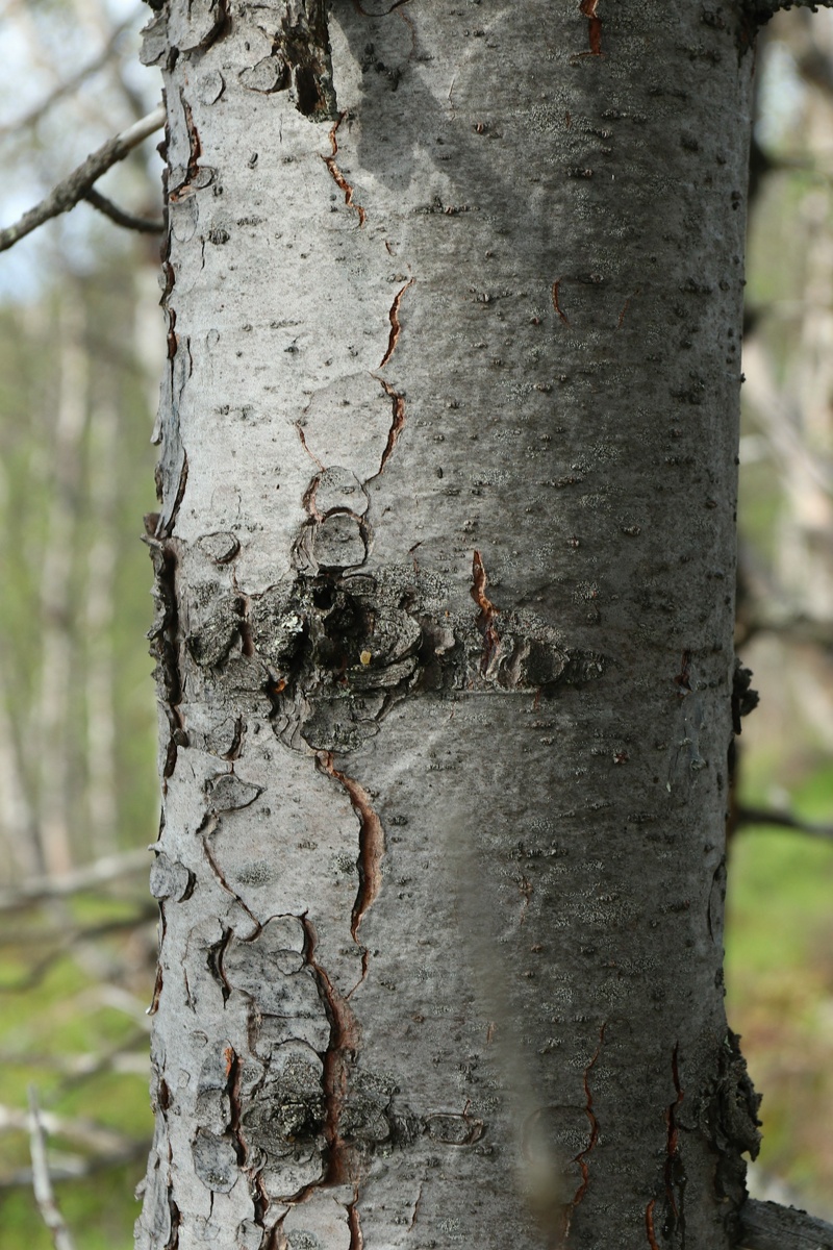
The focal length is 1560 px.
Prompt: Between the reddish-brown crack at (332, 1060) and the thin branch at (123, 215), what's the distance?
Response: 16.8 inches

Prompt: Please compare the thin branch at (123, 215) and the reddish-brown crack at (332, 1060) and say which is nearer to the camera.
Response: The reddish-brown crack

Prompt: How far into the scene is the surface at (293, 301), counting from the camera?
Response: 22.6 inches

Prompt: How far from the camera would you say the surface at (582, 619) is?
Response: 22.6 inches

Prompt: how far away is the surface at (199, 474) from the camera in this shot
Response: 23.6 inches

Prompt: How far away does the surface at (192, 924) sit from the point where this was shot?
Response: 23.7 inches

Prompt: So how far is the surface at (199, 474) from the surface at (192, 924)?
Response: 6.8 inches

